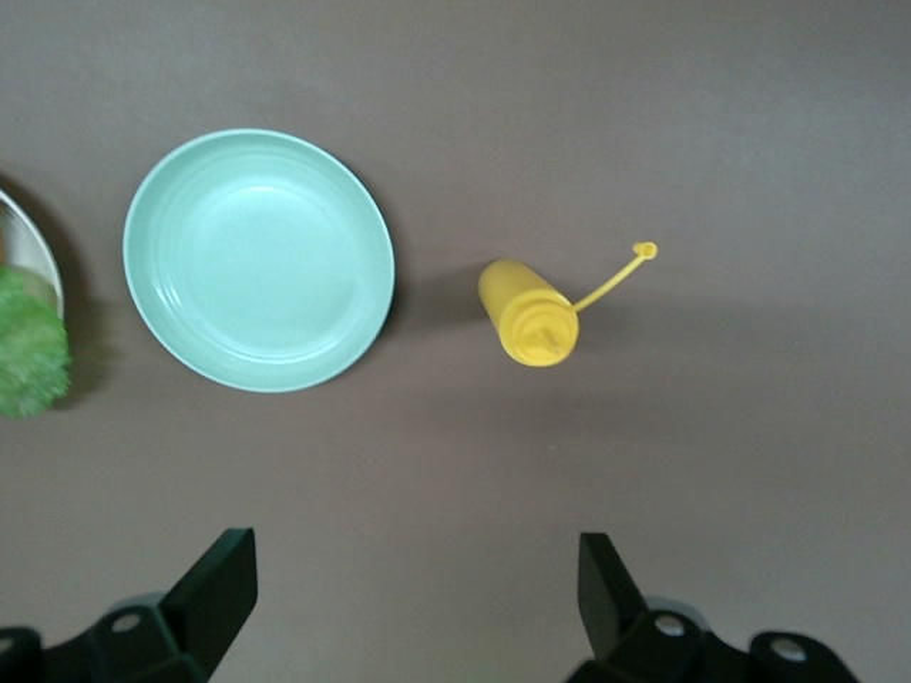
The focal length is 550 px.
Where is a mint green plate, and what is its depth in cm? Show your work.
Position in the image: (259, 259)
Edge pixels: (123, 261), (395, 261)
Apparent span = 395 - 123 = 272 px
Physical span ≈ 19.9 cm
Depth = focal length * physical span / apparent span = 550 * 19.9 / 272 = 40.2 cm
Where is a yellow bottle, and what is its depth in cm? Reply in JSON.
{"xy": [530, 310], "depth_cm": 31.5}
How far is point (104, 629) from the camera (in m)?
0.10
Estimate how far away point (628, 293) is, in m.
0.47
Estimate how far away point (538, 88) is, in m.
0.42
